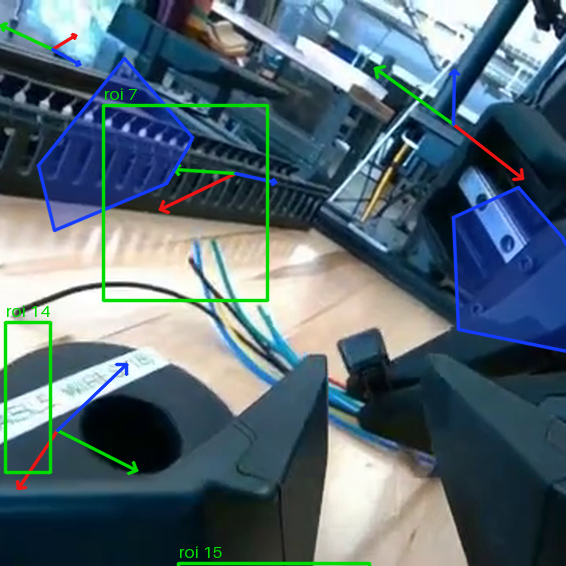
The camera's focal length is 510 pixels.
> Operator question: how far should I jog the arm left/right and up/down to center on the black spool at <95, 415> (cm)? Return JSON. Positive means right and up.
{"right_cm": -7.1, "up_cm": -2.0}
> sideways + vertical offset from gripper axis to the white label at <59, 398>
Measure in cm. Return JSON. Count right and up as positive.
{"right_cm": -7.7, "up_cm": -1.2}
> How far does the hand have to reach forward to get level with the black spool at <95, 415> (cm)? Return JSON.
{"answer_cm": 1.4}
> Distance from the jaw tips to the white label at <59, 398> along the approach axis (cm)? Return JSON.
{"answer_cm": 1.0}
